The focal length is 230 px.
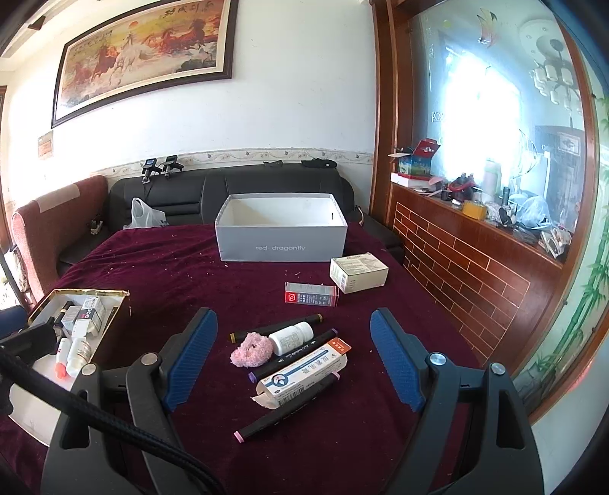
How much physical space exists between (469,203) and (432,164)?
22.21 inches

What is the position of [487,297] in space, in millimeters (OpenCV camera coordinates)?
(769, 188, 675)

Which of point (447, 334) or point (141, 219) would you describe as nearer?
point (447, 334)

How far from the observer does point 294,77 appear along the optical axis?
144.2 centimetres

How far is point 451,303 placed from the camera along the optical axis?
2.868ft

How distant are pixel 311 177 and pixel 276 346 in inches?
57.20

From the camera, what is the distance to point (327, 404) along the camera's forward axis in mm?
234

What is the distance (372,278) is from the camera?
45.1 cm

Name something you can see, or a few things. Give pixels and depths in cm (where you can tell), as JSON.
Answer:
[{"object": "white box", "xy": [359, 273], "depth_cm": 43.6}, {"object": "red box", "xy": [311, 294], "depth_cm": 40.4}, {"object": "black sofa", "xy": [228, 190]}, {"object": "red armchair", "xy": [53, 221]}, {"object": "white bottle", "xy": [291, 337], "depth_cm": 30.3}, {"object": "long white-and-blue box", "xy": [303, 375], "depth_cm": 25.8}]

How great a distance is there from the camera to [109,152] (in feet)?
4.552

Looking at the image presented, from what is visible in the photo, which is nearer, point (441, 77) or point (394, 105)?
point (441, 77)

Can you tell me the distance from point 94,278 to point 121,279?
0.093m

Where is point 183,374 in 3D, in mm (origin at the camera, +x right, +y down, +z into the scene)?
(-41, 47, 73)

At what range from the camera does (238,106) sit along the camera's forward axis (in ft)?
4.882

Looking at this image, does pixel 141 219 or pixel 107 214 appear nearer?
pixel 141 219

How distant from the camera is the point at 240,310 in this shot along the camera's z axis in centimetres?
39.3

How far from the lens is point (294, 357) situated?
0.289m

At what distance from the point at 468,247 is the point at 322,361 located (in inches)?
33.39
